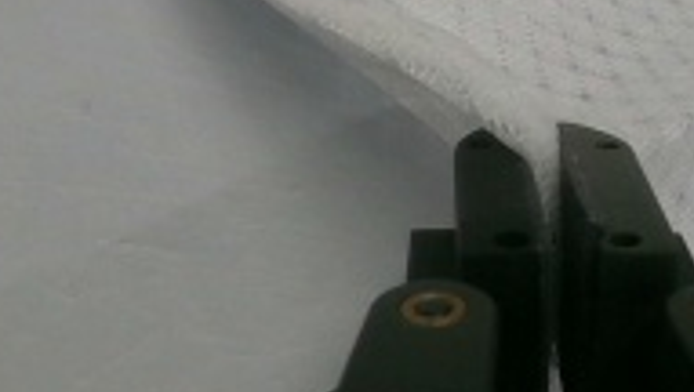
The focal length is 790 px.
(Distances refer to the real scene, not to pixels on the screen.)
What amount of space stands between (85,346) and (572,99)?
7.9 centimetres

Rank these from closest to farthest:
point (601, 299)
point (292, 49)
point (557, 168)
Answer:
point (601, 299) → point (557, 168) → point (292, 49)

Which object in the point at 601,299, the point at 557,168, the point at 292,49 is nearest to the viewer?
the point at 601,299

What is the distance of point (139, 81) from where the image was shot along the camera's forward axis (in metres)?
0.121

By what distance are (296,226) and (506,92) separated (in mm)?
36

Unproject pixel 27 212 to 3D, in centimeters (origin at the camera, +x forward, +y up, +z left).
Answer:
(11.1, -0.2, 4.1)

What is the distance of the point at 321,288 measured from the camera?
0.114m

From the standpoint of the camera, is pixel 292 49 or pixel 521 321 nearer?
pixel 521 321

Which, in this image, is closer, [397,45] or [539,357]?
[539,357]

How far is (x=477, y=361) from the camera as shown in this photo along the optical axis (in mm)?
66

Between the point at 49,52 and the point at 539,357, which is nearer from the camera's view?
the point at 539,357

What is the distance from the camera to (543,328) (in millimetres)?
80

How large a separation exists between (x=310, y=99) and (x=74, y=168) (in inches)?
1.36

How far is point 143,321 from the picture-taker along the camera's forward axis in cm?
10.9

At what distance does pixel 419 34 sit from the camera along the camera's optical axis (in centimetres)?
11.6

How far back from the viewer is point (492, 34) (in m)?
0.128

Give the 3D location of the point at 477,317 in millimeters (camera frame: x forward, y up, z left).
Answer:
(72, -11, -12)

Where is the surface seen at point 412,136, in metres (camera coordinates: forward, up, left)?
(0.114, 0.009, -0.010)

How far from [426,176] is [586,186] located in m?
0.032

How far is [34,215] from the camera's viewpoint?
111mm

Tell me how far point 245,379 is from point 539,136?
0.051 metres

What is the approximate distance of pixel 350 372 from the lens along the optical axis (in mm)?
67
